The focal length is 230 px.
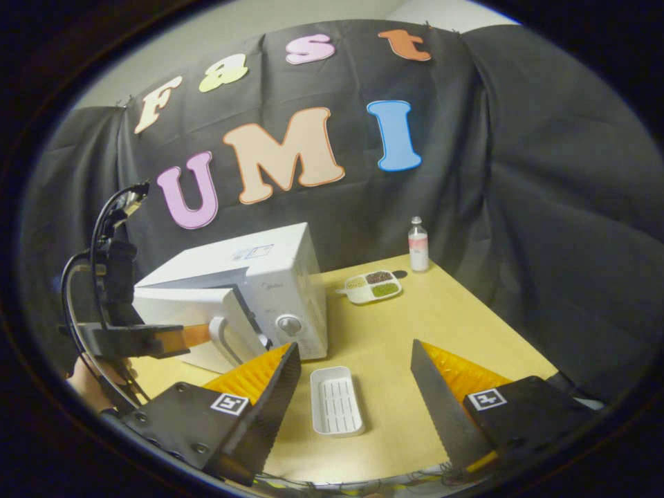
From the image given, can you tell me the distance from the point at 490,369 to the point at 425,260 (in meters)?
0.428

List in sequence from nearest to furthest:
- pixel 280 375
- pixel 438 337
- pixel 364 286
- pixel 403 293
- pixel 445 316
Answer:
pixel 280 375 → pixel 438 337 → pixel 445 316 → pixel 403 293 → pixel 364 286

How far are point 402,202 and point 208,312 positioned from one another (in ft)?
2.258

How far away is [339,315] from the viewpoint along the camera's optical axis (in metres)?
0.545

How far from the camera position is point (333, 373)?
331 millimetres

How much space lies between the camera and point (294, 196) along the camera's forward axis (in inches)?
27.69

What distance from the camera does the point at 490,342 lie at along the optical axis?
0.309m

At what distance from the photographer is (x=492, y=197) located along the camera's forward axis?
681mm

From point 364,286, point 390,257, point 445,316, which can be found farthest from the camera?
point 390,257

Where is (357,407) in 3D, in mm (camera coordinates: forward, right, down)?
(243, 30, 264)

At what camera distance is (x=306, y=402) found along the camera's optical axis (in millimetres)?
301

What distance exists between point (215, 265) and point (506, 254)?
0.973 meters

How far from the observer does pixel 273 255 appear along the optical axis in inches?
14.75

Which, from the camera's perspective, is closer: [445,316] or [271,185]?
[445,316]

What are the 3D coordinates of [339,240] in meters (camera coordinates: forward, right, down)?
(0.771, 0.028, -0.034)

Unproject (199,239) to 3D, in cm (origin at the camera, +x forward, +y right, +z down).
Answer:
(75.5, -52.3, -4.5)

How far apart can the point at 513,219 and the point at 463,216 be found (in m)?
0.209

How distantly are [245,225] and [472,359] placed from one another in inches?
30.91

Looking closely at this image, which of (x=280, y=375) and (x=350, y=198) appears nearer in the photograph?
(x=280, y=375)

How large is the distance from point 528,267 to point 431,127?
684 millimetres

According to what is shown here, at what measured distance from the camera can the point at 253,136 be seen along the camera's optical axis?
611 millimetres

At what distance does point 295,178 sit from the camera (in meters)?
0.680

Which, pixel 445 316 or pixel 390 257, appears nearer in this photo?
pixel 445 316
